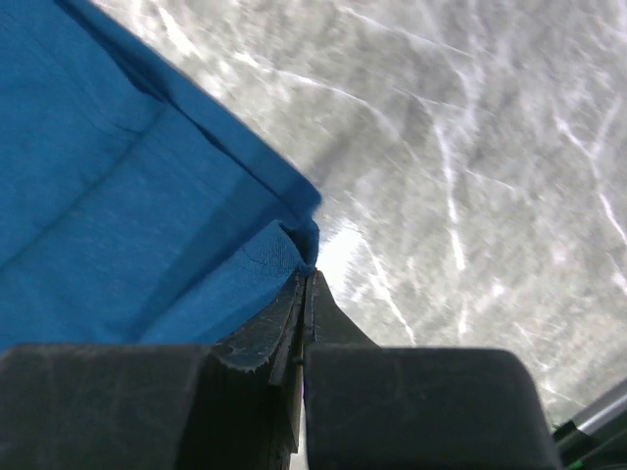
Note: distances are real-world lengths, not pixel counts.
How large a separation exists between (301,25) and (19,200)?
16.9cm

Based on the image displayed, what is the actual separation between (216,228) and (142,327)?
82 millimetres

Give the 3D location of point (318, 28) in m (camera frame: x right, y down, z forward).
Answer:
(-0.001, -0.090, 0.169)

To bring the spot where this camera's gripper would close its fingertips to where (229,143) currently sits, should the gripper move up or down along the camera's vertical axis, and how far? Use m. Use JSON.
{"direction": "up", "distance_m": 0.063}

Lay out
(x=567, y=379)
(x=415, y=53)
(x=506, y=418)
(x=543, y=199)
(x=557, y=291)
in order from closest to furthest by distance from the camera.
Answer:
(x=506, y=418)
(x=415, y=53)
(x=543, y=199)
(x=557, y=291)
(x=567, y=379)

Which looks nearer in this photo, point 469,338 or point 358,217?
point 358,217

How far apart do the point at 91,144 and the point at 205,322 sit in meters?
0.108

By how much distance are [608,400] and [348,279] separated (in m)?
0.193

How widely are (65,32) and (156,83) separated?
0.041 meters

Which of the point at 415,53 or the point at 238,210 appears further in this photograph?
the point at 238,210

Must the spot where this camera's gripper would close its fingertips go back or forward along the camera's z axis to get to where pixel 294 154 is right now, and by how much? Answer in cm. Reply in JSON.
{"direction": "forward", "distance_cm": 4.2}

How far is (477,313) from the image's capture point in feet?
0.737

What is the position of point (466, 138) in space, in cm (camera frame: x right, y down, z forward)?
(7.1, -4.6, 18.6)

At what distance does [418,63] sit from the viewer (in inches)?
6.83

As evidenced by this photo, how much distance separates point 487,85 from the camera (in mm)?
176

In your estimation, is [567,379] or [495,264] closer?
[495,264]

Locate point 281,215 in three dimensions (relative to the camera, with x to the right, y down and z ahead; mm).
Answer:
(-21, -9, 201)

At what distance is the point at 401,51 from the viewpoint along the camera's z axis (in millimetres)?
172

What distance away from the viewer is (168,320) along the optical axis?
0.223 meters

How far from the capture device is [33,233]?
0.208 m

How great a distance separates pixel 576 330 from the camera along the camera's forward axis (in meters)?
0.227

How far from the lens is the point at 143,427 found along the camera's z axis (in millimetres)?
30

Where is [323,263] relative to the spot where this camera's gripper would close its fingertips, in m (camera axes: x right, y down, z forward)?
(0.007, -0.001, 0.065)

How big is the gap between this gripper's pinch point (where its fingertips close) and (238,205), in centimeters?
7.2

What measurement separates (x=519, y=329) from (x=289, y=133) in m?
0.175

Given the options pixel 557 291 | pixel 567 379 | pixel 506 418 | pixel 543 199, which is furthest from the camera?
pixel 567 379

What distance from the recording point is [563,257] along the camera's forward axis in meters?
0.209
